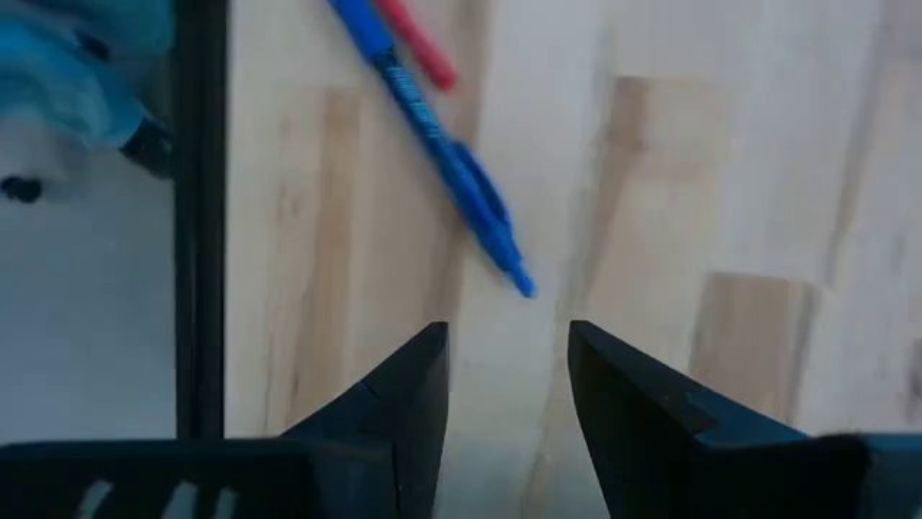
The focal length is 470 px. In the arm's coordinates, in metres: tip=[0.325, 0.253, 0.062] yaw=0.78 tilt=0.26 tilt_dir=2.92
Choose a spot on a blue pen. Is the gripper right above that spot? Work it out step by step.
Blue pen: pixel (431, 137)
Spot straight below the gripper: (524, 289)
Error right in the picture ~ -0.033 m
Error up in the picture ~ 0.054 m
Picture right, in the arm's axes = (cos(yaw), sin(yaw)) = (cos(0.78), sin(0.78)) = (0.711, 0.703)
Picture up, in the arm's axes = (-sin(yaw), cos(yaw)) = (-0.703, 0.711)
Move = error right * picture right + error up * picture up = -0.033 * (0.711, 0.703) + 0.054 * (-0.703, 0.711) = (-0.061, 0.015) m
New position = tip + move = (0.325, 0.253) + (-0.061, 0.015) = (0.264, 0.268) m
Length of the move = sqrt((-0.061)**2 + 0.015**2) = 0.063 m
Lined up (within 0.02 m)? 0.063 >= 0.02, so no
